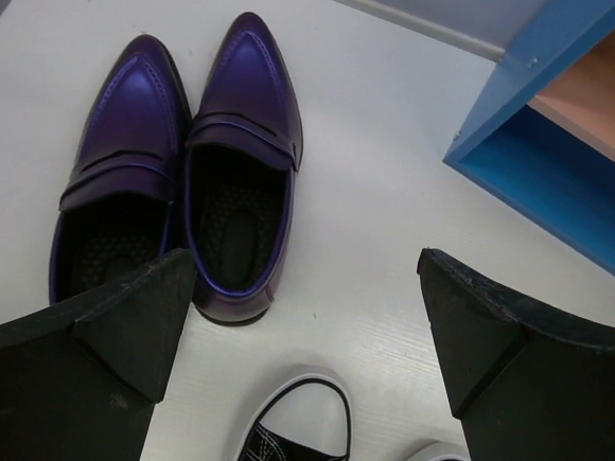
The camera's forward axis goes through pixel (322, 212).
Query: How would the fingertips need to move, in mm along the camera axes x right, y down, z forward, to reach the purple shoe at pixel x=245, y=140? Give x, y, z.
Result: (-53, -72, 172)
Query: If the gripper had to move its fingertip point to the sneaker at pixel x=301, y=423, what x, y, z displacement in mm along the camera axes (x right, y down, z forward) would that be?
Result: (-9, 143, 162)
